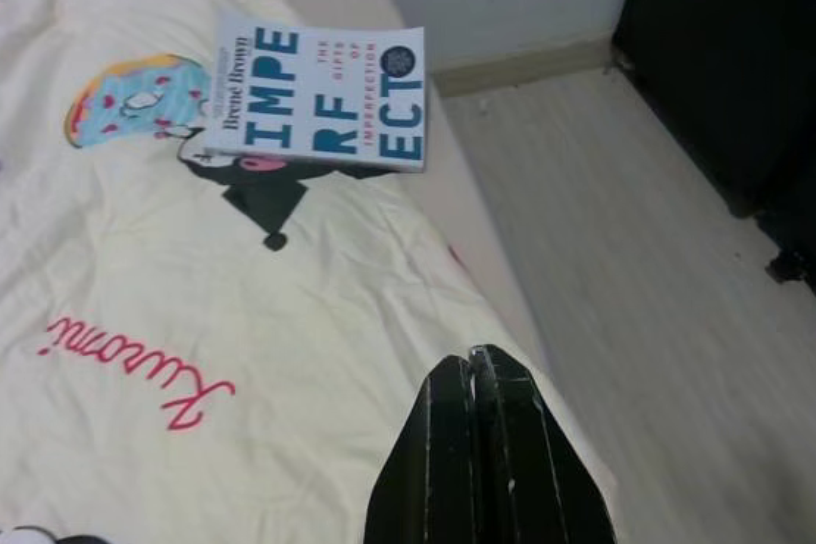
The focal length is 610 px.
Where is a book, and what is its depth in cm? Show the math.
Position in the image: (322, 91)
Edge pixels: (212, 86), (426, 101)
Apparent size = sqrt((426 - 212)**2 + (101 - 86)**2) = 215 px
Real size ~ 19.5 cm
Depth = focal length * real size / apparent size = 610 * 19.5 / 215 = 55.3 cm
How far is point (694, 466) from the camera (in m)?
0.82
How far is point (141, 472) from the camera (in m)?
0.37
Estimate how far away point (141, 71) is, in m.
0.58
